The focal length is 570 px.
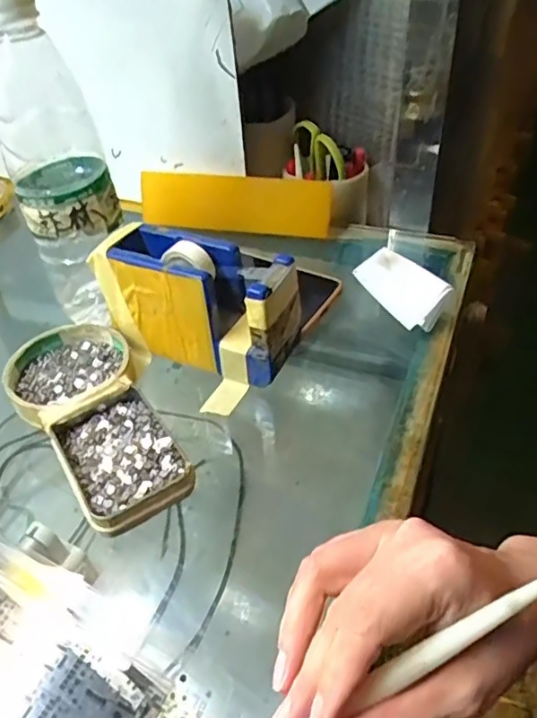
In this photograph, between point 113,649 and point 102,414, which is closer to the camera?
point 113,649

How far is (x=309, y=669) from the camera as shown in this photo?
23.3 centimetres

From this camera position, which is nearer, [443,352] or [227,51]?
[443,352]

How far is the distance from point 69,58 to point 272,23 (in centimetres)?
18.9

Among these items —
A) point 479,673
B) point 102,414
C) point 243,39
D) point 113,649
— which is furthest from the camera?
point 243,39

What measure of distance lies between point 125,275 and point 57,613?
20.5 centimetres

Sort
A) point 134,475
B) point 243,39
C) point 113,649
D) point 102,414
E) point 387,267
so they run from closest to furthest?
point 113,649, point 134,475, point 102,414, point 387,267, point 243,39

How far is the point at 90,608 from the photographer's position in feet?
0.891

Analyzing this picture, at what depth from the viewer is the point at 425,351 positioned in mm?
409

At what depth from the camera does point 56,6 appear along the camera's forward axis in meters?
0.492

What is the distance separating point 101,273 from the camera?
0.387 meters

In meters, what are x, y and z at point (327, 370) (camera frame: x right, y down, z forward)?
(0.066, 0.012, 0.641)

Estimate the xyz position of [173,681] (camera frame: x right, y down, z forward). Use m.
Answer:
(-0.042, 0.141, 0.251)

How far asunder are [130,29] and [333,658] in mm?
494

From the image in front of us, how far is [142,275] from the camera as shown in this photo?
36.8 centimetres

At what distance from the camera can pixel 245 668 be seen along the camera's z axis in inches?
16.48

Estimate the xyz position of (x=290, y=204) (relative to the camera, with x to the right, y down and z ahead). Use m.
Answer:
(0.021, -0.143, 0.527)

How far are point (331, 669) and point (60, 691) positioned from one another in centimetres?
11.8

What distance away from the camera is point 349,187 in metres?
0.539

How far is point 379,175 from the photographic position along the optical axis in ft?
1.878

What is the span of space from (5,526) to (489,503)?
144.1 cm

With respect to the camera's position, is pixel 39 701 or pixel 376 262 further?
pixel 376 262

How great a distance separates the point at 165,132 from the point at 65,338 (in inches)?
9.46
